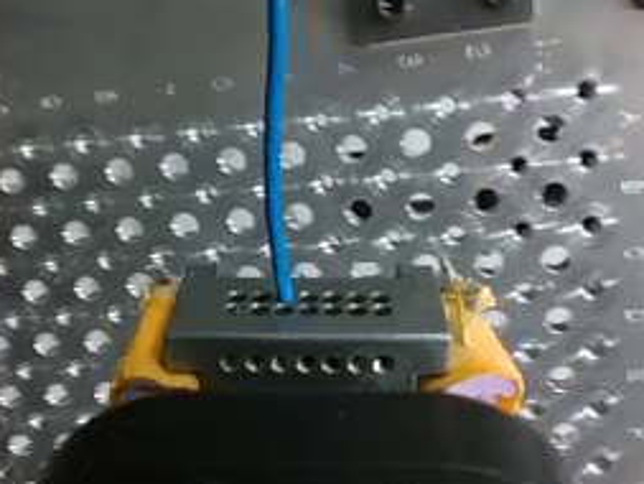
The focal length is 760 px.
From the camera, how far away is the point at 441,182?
24.3 centimetres

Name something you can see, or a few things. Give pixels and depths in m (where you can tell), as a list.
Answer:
- blue cable [278, 118]
- black connector [304, 360]: 0.119 m

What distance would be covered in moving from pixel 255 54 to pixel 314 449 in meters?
0.184

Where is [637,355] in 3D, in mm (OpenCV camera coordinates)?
(101, 36, 245)

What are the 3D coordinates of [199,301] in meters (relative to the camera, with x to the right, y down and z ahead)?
(-0.020, 0.010, 0.125)

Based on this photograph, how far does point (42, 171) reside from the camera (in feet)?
0.866

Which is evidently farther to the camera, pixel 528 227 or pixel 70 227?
pixel 70 227

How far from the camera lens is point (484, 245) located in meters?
0.245

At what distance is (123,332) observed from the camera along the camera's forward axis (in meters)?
0.273

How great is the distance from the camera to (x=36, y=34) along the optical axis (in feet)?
0.831

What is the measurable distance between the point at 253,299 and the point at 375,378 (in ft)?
0.079

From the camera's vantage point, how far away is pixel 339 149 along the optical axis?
0.246 metres

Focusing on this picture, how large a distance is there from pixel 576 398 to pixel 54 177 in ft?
0.629

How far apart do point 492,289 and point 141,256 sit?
0.120 m

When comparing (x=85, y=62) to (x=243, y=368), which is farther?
(x=85, y=62)

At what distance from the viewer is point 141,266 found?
26.6 cm

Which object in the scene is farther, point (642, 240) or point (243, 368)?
point (642, 240)

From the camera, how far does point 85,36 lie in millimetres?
251
